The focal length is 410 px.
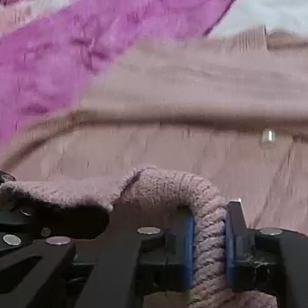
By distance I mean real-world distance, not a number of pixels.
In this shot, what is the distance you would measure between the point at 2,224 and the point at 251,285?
9.8cm

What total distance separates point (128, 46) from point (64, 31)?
193 mm

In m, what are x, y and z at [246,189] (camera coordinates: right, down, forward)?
(0.060, 0.024, 0.268)

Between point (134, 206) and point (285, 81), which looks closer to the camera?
point (134, 206)

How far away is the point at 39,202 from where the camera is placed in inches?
6.60

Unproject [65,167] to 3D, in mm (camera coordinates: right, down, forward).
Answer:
(-75, 12, 345)

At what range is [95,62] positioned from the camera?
537 mm

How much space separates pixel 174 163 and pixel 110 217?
0.531ft

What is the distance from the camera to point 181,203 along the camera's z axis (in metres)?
0.135

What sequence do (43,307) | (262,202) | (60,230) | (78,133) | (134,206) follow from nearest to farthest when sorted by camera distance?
(43,307) → (134,206) → (60,230) → (262,202) → (78,133)

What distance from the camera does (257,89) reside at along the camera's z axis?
0.348 m

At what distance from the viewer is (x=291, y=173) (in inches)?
10.51

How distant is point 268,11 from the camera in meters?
0.542

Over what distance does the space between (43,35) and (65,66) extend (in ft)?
0.630

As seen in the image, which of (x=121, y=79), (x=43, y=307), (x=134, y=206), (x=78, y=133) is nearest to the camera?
(x=43, y=307)

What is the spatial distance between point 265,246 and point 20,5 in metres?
0.858

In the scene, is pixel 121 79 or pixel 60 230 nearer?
pixel 60 230

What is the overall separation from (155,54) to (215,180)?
0.788 ft

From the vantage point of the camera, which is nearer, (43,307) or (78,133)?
(43,307)

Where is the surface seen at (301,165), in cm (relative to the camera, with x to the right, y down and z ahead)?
(10.0, 0.9, 26.9)

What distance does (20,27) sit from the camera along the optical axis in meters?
0.754

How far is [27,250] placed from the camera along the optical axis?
91 millimetres

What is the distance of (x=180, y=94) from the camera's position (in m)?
0.362
